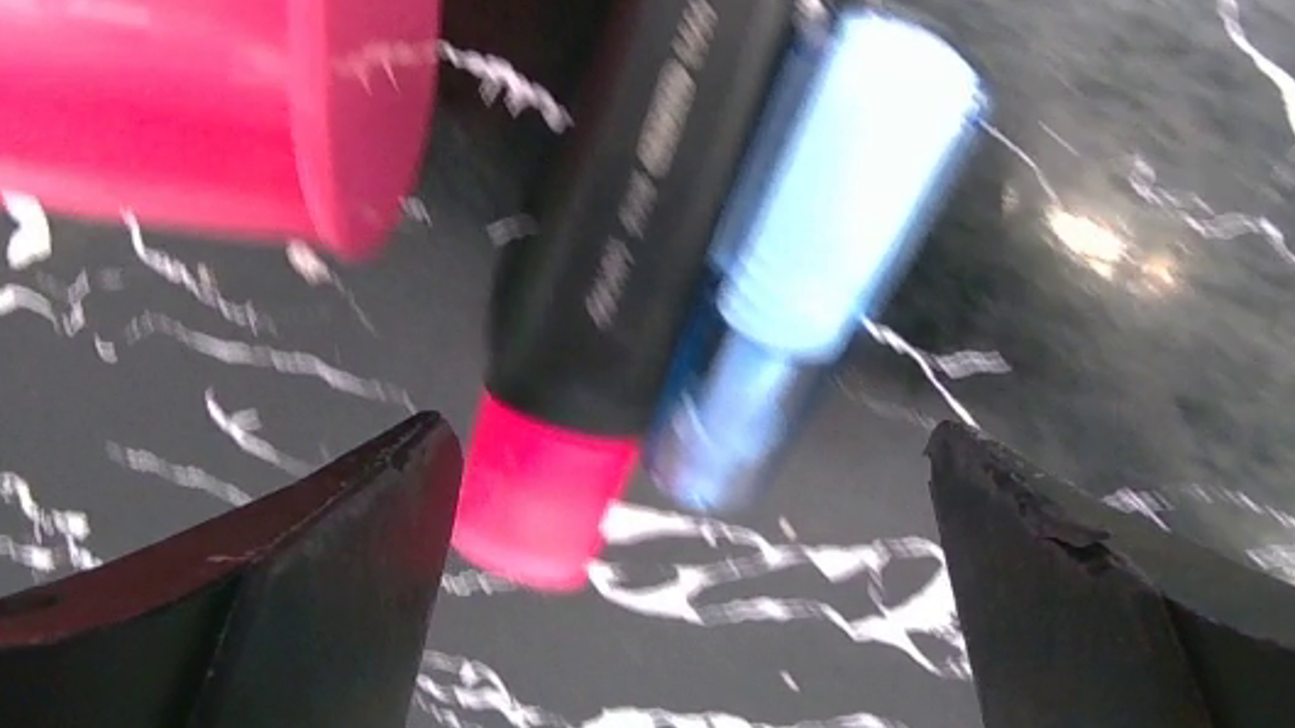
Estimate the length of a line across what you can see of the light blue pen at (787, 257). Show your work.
Actual size ~ 2.7 cm
Edges: (722, 225), (878, 302)
Apparent size = sqrt((878 - 722)**2 + (302 - 225)**2) = 174 px
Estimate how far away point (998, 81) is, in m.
0.14
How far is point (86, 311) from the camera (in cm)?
16.5
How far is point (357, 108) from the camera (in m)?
0.10
